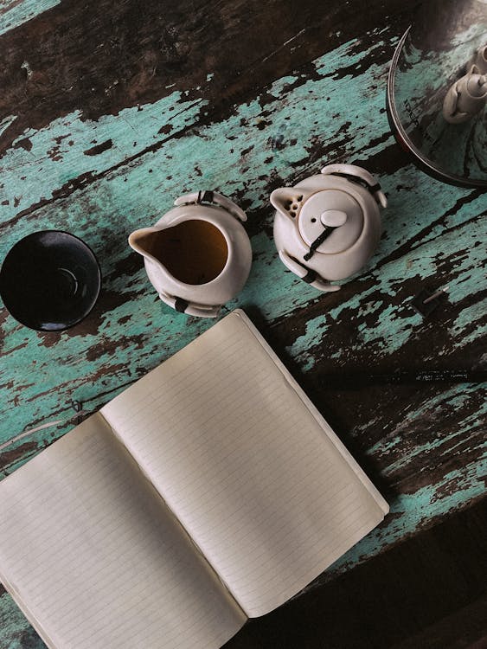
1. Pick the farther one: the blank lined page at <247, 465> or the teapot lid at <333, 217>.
Between the teapot lid at <333, 217> and the blank lined page at <247, 465>, the one that lies farther from the camera is the blank lined page.
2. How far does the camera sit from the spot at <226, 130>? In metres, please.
The range from the camera to the spot at <226, 130> is 0.631 metres.
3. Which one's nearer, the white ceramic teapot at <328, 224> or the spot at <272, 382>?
Of the white ceramic teapot at <328, 224> and the spot at <272, 382>, the camera is closer to the white ceramic teapot at <328, 224>.
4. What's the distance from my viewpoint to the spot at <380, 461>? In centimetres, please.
The spot at <380, 461> is at a depth of 62.9 centimetres.
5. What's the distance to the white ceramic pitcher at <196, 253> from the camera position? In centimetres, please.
The distance between the lens and the white ceramic pitcher at <196, 253> is 59.5 centimetres.
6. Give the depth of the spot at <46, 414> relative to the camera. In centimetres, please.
Seen from the camera, the spot at <46, 414> lies at a depth of 64.0 centimetres.
